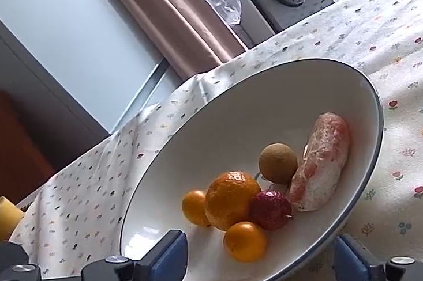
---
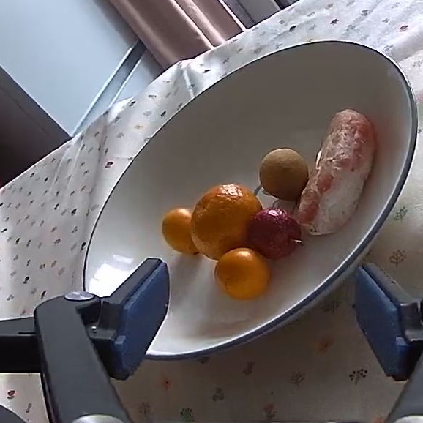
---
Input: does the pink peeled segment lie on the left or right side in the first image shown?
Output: right
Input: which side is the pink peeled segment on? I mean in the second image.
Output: right
